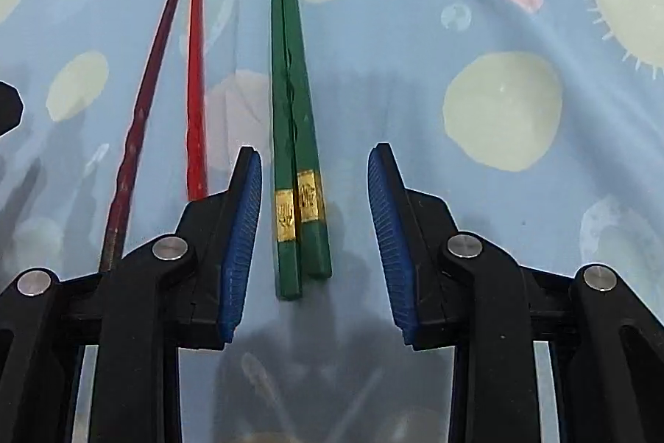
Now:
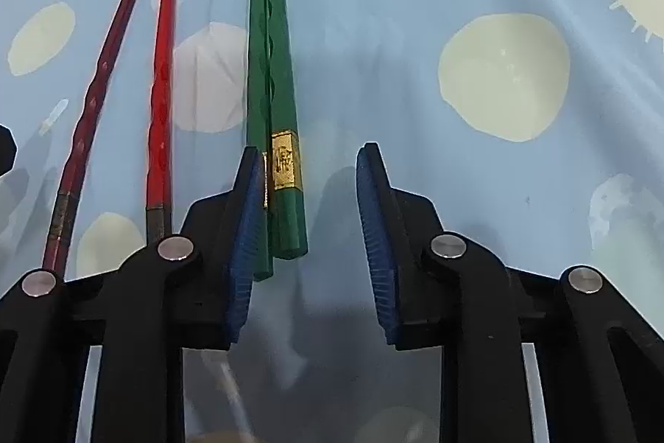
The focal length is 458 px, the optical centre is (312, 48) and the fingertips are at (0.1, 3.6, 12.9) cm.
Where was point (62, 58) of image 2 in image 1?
[99, 105]
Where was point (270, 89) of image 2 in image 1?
[293, 132]
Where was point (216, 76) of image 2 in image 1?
[244, 120]
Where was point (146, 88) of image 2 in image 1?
[181, 134]
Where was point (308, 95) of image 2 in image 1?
[328, 136]
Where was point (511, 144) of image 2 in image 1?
[509, 173]
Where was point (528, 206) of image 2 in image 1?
[524, 228]
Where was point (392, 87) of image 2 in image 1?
[402, 126]
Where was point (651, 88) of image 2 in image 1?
[640, 114]
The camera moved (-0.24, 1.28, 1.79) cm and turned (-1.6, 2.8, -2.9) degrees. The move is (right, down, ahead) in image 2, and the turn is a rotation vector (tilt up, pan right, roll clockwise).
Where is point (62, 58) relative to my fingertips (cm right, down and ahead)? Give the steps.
Same point in image 1: (99, 105)
Lens distortion: too large to triangulate
Depth ≈ 19.8 cm
Right of the camera ≈ -12.1 cm
Down from the camera ≈ 0.5 cm
From the fingertips = (right, down, depth) − fingertips = (-12.1, 0.5, 19.8) − (0.1, 3.6, 12.9) = (-12.2, -3.1, 6.9) cm
If I closed now, would that point be between the fingertips? no
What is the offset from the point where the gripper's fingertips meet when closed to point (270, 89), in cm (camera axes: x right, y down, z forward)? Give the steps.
Same point in image 1: (293, 132)
Lens distortion: small
With the camera's turn undone = (293, 132) rotated by (1.6, -2.8, 2.9) degrees = (267, 117)
Parallax in y = 117 − 89 = 28 px
Pixels from centre = 117 − 48 = 69 px
Depth = (focal length × move down − pixels from centre × move ahead) ÷ parallax = (458 × 1.28 − 69 × 1.79) ÷ 28 = (586.24 − 123.51) ÷ 28 = 462.73 ÷ 28 = 16.5 cm
Right of the camera = (x − centre x) × depth ÷ focal length = (270 − 312) × 16.5 ÷ 458 = -1.5 cm
Down from the camera = (y − centre y) × depth ÷ focal length = (89 − 48) × 16.5 ÷ 458 = 1.5 cm
From the fingertips = (right, down, depth) − fingertips = (-1.5, 1.5, 16.5) − (0.1, 3.6, 12.9) = (-1.6, -2.1, 3.6) cm
If I closed now, would that point be between the fingertips? no
